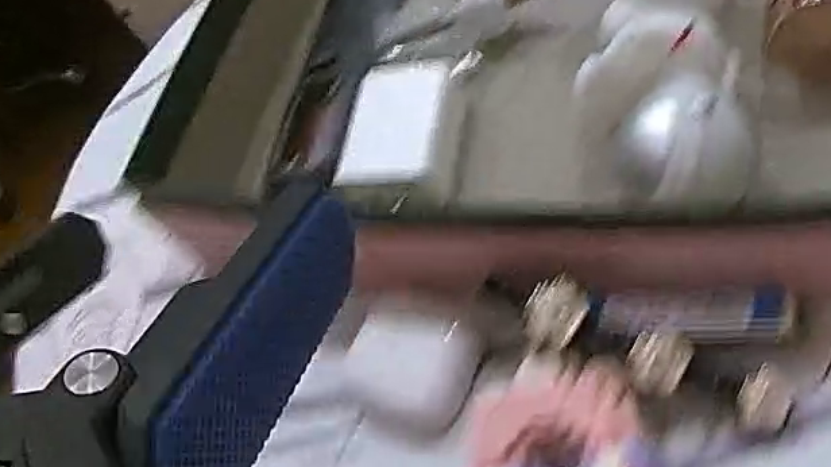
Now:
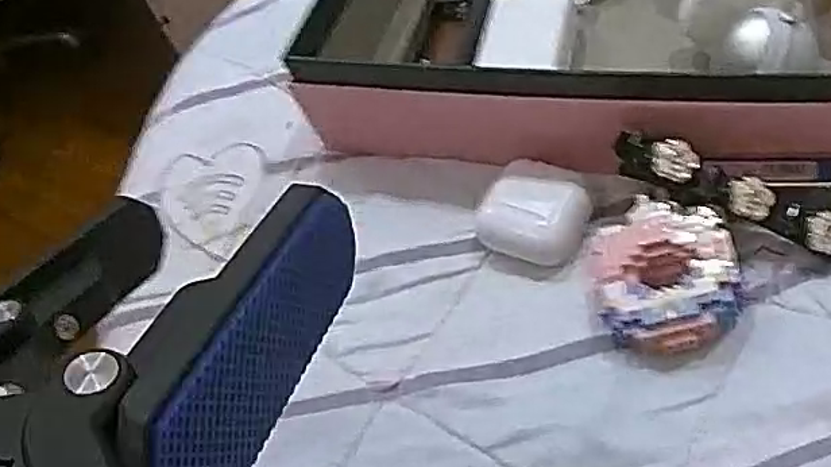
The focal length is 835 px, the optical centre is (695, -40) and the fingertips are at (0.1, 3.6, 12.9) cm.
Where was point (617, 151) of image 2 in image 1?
[493, 292]
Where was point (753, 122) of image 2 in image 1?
[663, 246]
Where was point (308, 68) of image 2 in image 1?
[152, 188]
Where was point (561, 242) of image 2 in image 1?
[441, 403]
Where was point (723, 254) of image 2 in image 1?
[626, 435]
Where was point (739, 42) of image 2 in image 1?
[639, 137]
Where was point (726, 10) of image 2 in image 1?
[620, 91]
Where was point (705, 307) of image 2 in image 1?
out of view
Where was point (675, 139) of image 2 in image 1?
[562, 277]
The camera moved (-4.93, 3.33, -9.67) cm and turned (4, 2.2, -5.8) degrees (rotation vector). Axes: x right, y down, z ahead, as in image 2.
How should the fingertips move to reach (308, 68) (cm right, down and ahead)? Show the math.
Match in image 1: (152, 188)
Lens distortion: too large to triangulate
Depth by eye ≈ 32.6 cm
Right of the camera ≈ -16.5 cm
Down from the camera ≈ 4.6 cm
Offset = (right, down, depth) - fingertips = (-16.5, 4.6, 32.6) - (0.1, 3.6, 12.9) = (-16.6, 1.0, 19.7) cm
Between the fingers? no
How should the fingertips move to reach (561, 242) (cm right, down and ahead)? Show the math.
Match in image 1: (441, 403)
Lens distortion: too large to triangulate
Depth by eye ≈ 30.1 cm
Right of the camera ≈ -5.1 cm
Down from the camera ≈ 10.7 cm
Offset = (right, down, depth) - fingertips = (-5.1, 10.7, 30.1) - (0.1, 3.6, 12.9) = (-5.2, 7.1, 17.2) cm
Between the fingers? no
